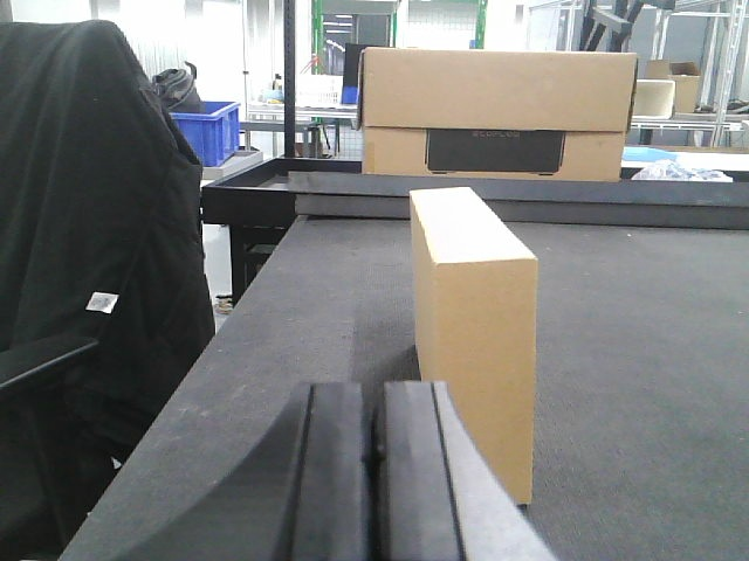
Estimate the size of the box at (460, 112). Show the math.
Real size ≈ 46.9 cm
Edges: (359, 110), (628, 117)
Apparent size = √((628 − 359)² + (117 − 110)²) = 269 px
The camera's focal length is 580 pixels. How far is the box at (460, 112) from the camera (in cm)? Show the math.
Distance from the camera = focal length × real size ÷ apparent size = 580 × 46.9 ÷ 269 = 101.1 cm
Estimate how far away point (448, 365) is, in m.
0.321
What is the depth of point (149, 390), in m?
0.913
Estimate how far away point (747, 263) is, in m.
0.830
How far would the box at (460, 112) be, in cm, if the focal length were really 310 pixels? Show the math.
Distance from the camera = focal length × real size ÷ apparent size = 310 × 46.9 ÷ 269 = 54.0 cm
